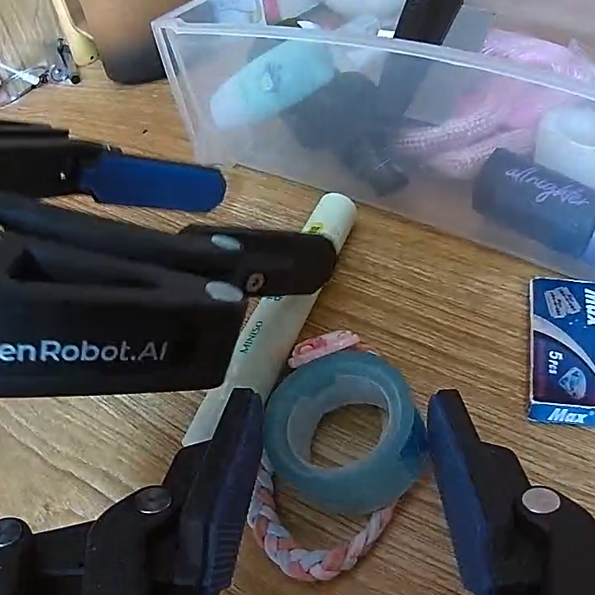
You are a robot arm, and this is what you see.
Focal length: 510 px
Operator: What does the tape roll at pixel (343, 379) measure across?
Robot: 1.5 inches
